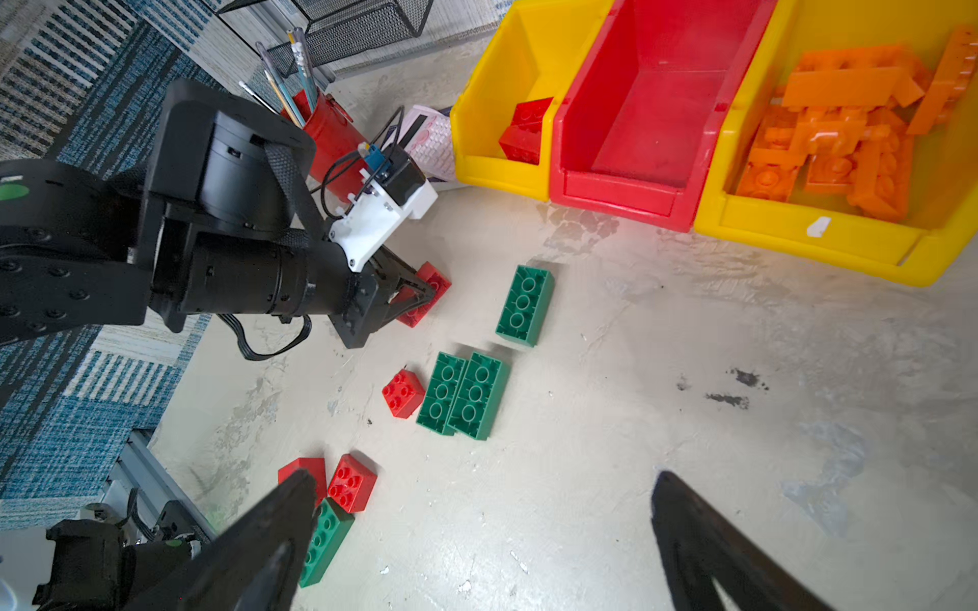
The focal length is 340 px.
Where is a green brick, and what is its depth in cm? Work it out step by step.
Pixel: (527, 300)
Endpoints: (514, 341), (538, 269)
Span in pixels = sqrt((538 - 514)^2 + (341 - 269)^2) = 76 px
Physical span: about 6.6 cm
Depth = focal length * physical span / span in pixels = 340 * 6.6 / 76 = 29.5 cm
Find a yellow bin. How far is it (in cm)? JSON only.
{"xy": [538, 49], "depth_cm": 39.2}
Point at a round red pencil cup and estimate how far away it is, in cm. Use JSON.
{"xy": [331, 128], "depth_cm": 44.5}
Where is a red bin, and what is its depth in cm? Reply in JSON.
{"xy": [650, 96], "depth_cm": 33.7}
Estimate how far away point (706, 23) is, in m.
0.288
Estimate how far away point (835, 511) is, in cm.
19.3
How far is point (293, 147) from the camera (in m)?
0.192
